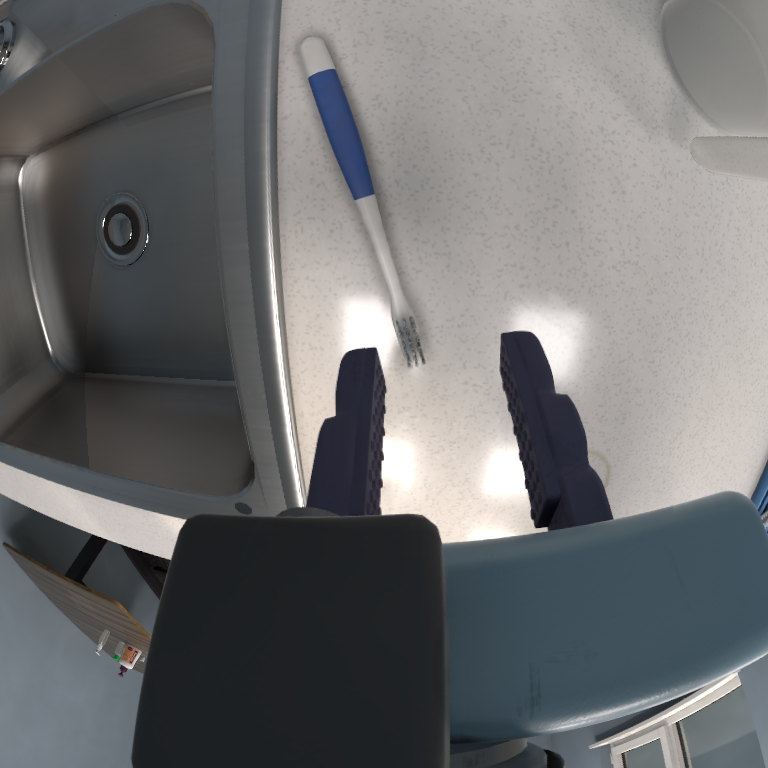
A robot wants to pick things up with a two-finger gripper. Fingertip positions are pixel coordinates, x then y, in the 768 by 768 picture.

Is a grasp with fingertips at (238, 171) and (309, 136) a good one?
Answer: No

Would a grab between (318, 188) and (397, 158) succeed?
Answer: Yes

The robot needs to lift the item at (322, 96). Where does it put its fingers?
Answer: [[334, 207], [398, 187]]

